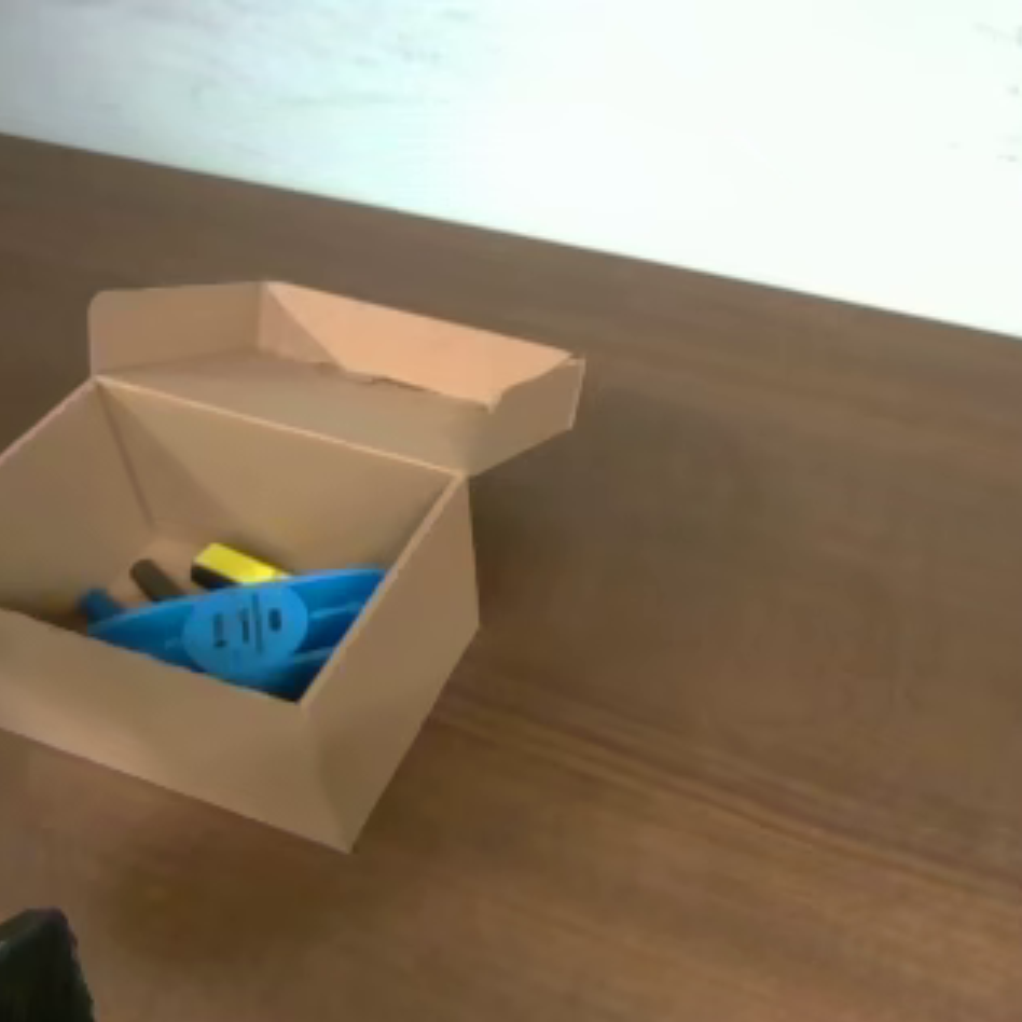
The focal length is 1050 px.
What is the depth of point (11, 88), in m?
0.852
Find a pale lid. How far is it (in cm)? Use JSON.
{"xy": [444, 392], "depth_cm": 57.6}
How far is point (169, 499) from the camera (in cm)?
52.2
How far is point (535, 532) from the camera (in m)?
0.567
